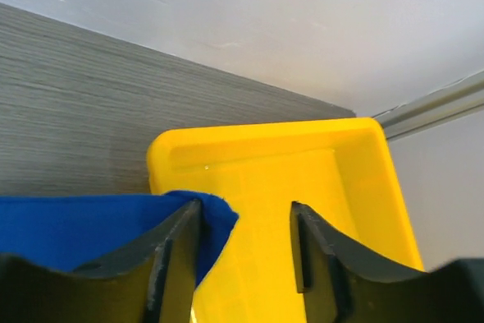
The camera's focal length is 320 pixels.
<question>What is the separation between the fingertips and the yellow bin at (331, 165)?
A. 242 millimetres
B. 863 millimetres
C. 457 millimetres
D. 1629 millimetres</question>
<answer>A.</answer>
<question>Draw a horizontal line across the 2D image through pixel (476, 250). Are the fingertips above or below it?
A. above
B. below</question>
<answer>A.</answer>
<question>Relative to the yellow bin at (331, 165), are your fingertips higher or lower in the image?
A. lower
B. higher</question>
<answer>A.</answer>
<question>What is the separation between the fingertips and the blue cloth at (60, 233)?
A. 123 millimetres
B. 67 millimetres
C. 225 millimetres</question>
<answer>A.</answer>
